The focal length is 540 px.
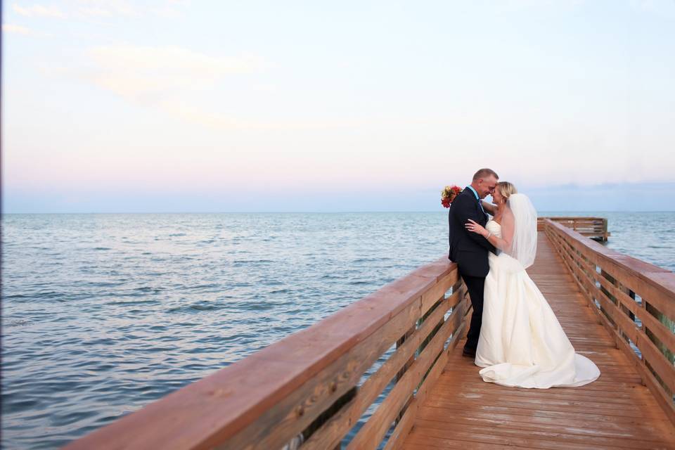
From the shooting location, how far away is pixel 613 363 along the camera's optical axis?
17.4 feet

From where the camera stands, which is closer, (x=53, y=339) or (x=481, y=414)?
(x=481, y=414)

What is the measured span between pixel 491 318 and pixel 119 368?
6.91 meters

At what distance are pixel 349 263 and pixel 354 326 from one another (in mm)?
24884

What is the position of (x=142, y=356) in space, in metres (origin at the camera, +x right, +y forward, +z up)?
(-3.60, 10.04, -2.43)

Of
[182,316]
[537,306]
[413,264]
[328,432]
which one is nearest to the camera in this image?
[328,432]

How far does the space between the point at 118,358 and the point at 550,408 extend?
8147 millimetres

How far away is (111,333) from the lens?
39.8 feet

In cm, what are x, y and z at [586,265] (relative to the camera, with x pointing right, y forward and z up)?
(405, 885, -66)

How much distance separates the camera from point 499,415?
12.8ft

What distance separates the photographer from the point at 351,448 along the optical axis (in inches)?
97.0

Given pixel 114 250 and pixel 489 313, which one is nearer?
pixel 489 313

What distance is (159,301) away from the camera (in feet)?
54.3

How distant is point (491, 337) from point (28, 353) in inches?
362

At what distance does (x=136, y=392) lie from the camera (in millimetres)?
8008

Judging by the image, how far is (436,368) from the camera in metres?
4.68

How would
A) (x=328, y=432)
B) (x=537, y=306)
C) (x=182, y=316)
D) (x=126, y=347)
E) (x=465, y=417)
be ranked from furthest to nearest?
(x=182, y=316), (x=126, y=347), (x=537, y=306), (x=465, y=417), (x=328, y=432)

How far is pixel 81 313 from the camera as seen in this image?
14.7m

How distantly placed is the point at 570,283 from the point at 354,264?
16189 millimetres

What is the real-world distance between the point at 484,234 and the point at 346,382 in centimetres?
307

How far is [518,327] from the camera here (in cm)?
483

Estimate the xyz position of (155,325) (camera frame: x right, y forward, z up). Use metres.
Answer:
(-4.33, 12.93, -2.40)

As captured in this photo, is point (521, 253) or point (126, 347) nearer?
point (521, 253)
